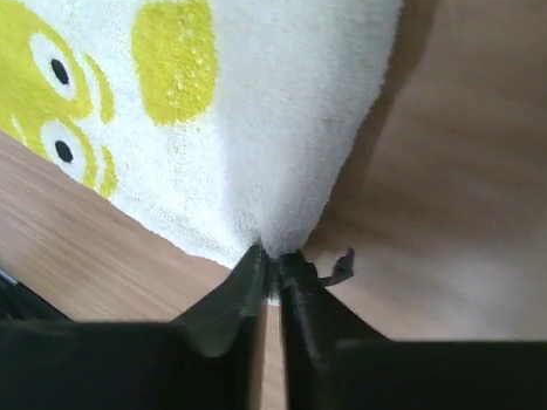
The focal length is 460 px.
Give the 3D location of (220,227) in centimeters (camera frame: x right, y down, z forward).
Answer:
(-1.7, 0.8, 15.3)

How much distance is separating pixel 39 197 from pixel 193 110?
0.602ft

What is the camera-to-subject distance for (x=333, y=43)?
0.096m

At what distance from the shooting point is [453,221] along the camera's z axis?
0.113 meters

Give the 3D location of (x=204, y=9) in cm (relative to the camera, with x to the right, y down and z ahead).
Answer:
(-1.7, -4.7, 11.0)

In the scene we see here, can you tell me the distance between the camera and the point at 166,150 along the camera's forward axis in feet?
0.481

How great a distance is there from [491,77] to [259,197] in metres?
0.070

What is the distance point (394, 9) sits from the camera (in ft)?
0.297

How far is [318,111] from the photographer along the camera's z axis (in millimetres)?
108

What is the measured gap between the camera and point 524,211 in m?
0.100

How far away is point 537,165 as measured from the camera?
93 millimetres

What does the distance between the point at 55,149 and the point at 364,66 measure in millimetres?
134

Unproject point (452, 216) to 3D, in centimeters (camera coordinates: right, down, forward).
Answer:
(4.4, 0.3, 11.2)

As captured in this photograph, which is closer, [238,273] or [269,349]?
[238,273]

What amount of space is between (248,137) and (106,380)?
0.315 ft

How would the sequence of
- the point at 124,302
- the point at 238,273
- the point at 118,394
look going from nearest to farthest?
the point at 118,394, the point at 238,273, the point at 124,302

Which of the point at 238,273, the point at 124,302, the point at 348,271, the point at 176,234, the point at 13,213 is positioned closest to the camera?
the point at 238,273

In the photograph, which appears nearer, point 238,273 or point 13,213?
point 238,273

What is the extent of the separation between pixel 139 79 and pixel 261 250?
2.44 inches

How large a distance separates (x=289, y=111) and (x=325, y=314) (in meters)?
0.050

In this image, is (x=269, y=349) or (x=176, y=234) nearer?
(x=176, y=234)

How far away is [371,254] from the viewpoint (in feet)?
0.446

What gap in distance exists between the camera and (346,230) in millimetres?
136
